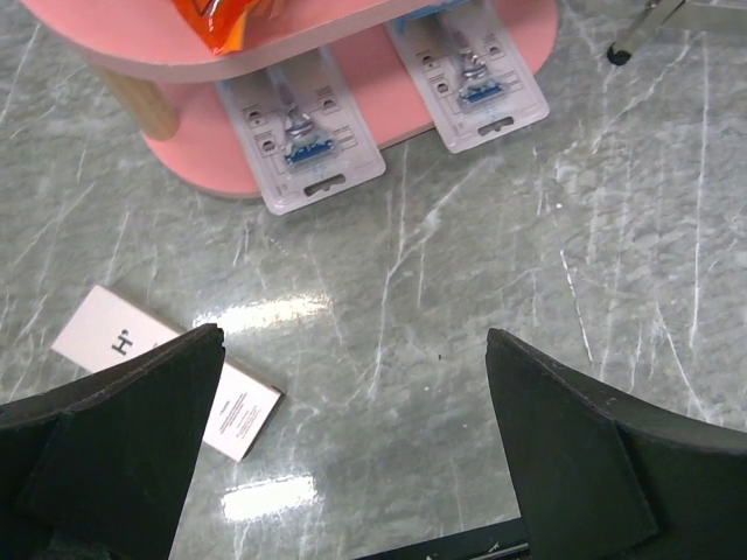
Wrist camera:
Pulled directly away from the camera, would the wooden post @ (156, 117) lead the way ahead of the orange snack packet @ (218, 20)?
Yes
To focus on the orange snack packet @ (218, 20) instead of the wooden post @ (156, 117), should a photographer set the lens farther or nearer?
Nearer
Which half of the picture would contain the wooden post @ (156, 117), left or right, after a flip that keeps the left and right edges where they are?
Left
